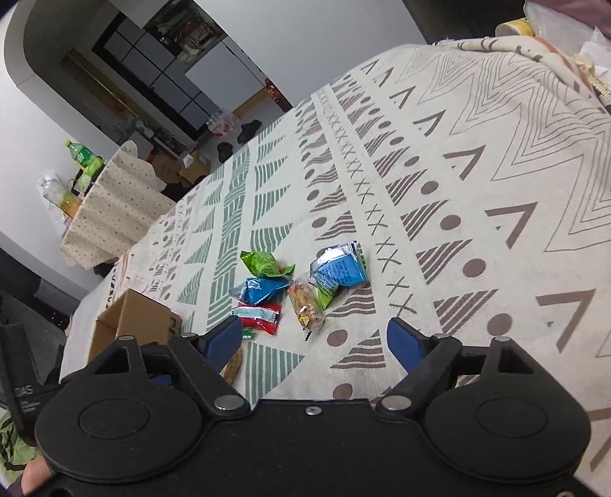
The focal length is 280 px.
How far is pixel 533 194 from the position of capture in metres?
0.167

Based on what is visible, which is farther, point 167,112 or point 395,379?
point 167,112

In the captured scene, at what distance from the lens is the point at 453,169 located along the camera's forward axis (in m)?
0.232

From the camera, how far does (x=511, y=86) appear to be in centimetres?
19.3

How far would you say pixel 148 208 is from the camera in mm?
961

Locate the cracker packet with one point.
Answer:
(233, 365)

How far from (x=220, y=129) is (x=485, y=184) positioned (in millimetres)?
2601

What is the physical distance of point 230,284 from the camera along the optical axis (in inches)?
14.04

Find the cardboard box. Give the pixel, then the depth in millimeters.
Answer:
(134, 321), 307 millimeters

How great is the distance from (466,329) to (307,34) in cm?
144.7

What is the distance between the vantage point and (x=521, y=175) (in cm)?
18.0

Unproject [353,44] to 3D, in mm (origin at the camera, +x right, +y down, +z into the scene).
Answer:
(199, -1035, 1144)

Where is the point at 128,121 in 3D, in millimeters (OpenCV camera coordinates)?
(-2096, -1474, 2487)

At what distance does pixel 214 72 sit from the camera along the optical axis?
212.0cm

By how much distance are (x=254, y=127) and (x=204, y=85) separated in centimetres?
91.9

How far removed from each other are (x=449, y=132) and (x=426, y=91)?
9.3cm

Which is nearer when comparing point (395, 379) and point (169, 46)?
point (395, 379)

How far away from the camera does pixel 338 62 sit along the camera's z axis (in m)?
1.223

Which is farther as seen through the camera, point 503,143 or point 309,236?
point 309,236
